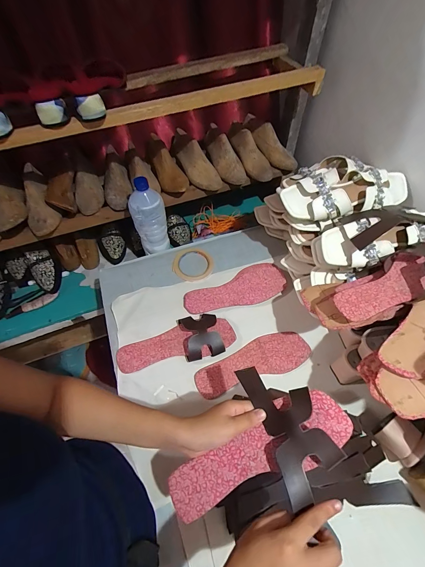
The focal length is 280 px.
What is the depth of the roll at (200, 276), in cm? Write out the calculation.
Opposite edges: (172, 265), (213, 265)
Physical size ≈ 10.3 cm
Size in pixels = 213 - 172 = 41 px
Distance = focal length · physical size / size in pixels = 280 · 10.3 / 41 = 70.3 cm
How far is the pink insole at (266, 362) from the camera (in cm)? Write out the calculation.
Opposite edges: (195, 384), (307, 343)
Physical size ≈ 24.2 cm
Size in pixels = √((307 - 195)² + (384 - 343)²) = 119 px
Distance = focal length · physical size / size in pixels = 280 · 24.2 / 119 = 56.9 cm
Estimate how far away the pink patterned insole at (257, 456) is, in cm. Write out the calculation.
Opposite edges: (170, 497), (342, 410)
Physical size ≈ 24.4 cm
Size in pixels = √((342 - 170)² + (497 - 410)²) = 193 px
Distance = focal length · physical size / size in pixels = 280 · 24.4 / 193 = 35.4 cm
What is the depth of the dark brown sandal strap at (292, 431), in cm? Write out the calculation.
Opposite edges: (250, 367), (307, 507)
Physical size ≈ 19.7 cm
Size in pixels = √((307 - 250)² + (507 - 367)²) = 151 px
Distance = focal length · physical size / size in pixels = 280 · 19.7 / 151 = 36.5 cm
